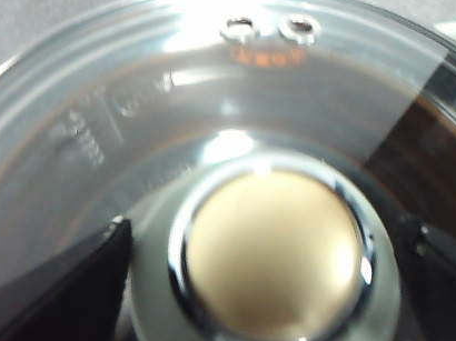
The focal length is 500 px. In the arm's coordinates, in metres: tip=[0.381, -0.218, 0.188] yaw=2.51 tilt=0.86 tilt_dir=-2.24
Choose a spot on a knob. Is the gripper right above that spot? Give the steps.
Knob: at (271, 252)
Where the gripper would land: (265, 232)
Offset right in the picture: about 0.001 m
Offset up in the picture: about -0.010 m
Picture right, in the arm's axes = (cos(yaw), sin(yaw)) = (cos(2.51), sin(2.51)) = (-0.807, 0.590)
Picture up, in the arm's axes = (-sin(yaw), cos(yaw)) = (-0.590, -0.807)
Move = offset right * picture right + offset up * picture up = 0.001 * (-0.807, 0.590) + (-0.010) * (-0.590, -0.807) = (0.005, 0.009) m
New position = tip + move = (0.381, -0.218) + (0.005, 0.009) = (0.386, -0.209) m
Distance to move = sqrt(0.005^2 + 0.009^2) = 0.010 m
Lined up (within 0.02 m)? 0.010 < 0.02, so yes
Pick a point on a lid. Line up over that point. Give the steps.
Lid: at (179, 84)
Where the gripper would land: (265, 232)
Offset right in the picture: about -0.032 m
Offset up in the picture: about 0.074 m
Picture right, in the arm's axes = (cos(yaw), sin(yaw)) = (cos(2.51), sin(2.51)) = (-0.807, 0.590)
Picture up, in the arm's axes = (-sin(yaw), cos(yaw)) = (-0.590, -0.807)
Move = offset right * picture right + offset up * picture up = -0.032 * (-0.807, 0.590) + 0.074 * (-0.590, -0.807) = (-0.018, -0.079) m
New position = tip + move = (0.381, -0.218) + (-0.018, -0.079) = (0.363, -0.297) m
Distance to move = sqrt((-0.018)^2 + (-0.079)^2) = 0.081 m
Lined up to begin with (within 0.02 m)? 0.081 >= 0.02, so no
